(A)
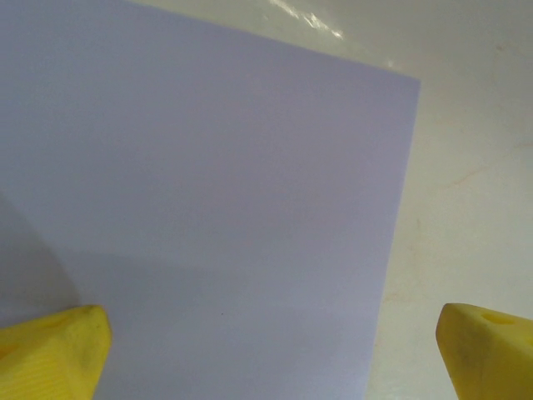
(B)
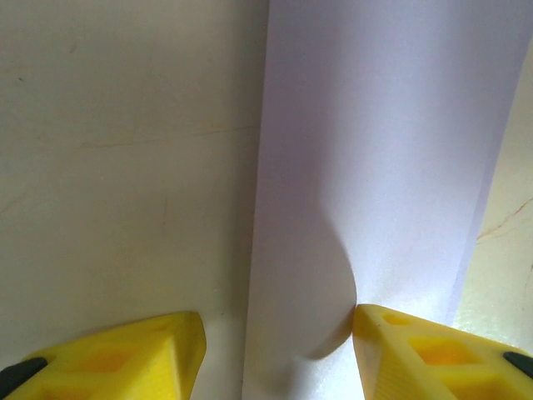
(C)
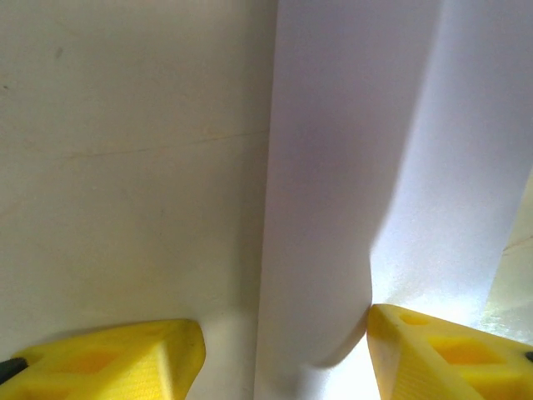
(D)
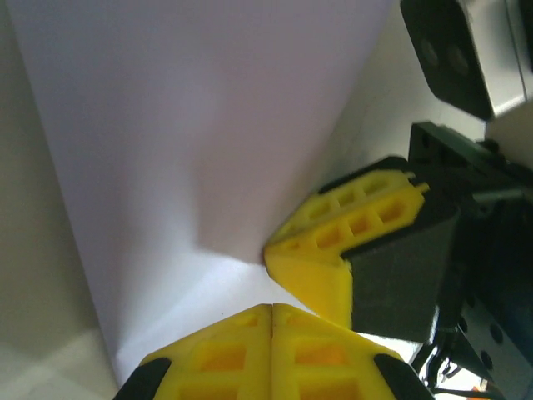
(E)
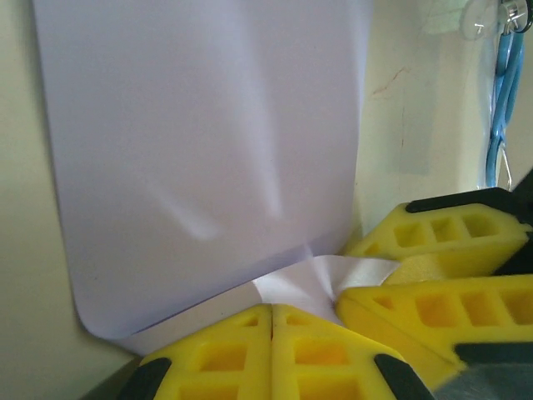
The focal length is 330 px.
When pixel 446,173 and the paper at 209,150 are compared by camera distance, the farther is pixel 446,173.
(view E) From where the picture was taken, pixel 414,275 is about 119 millimetres away.
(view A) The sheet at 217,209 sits 103 millimetres from the camera.
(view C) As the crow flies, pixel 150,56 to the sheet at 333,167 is 45 millimetres.
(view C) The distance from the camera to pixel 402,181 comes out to 85 millimetres.
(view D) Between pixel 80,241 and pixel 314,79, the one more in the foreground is pixel 80,241.
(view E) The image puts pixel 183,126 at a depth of 68 millimetres.
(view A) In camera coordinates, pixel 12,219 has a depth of 85 millimetres.
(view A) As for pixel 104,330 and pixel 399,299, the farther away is pixel 399,299.
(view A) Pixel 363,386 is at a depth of 139 millimetres.
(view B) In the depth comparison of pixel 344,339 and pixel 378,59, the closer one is pixel 378,59.
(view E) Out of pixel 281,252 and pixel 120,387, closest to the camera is pixel 120,387.
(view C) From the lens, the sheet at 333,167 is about 77 millimetres away.
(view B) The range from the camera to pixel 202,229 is 83 millimetres.
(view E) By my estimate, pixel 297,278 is 103 millimetres from the camera.
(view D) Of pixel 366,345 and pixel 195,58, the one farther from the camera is pixel 195,58.
